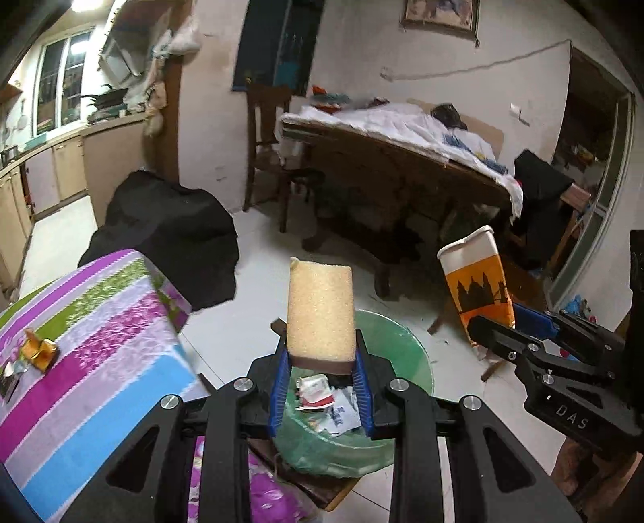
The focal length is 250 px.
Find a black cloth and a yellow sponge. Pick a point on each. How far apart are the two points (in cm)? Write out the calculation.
Black cloth: at (177, 225), depth: about 97.2 cm
Yellow sponge: at (320, 329), depth: about 10.5 cm
Offset in the image plane: about 69.8 cm
Depth offset = 97.2 - 10.5 = 86.7 cm
Total distance = sqrt(offset in the image plane^2 + depth offset^2) = sqrt(69.8^2 + 86.7^2) = 111.3 cm
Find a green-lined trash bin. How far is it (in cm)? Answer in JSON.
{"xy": [349, 454], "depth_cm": 23.7}
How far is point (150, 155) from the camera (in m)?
1.18
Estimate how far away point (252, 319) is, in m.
0.98
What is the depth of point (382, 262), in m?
1.12
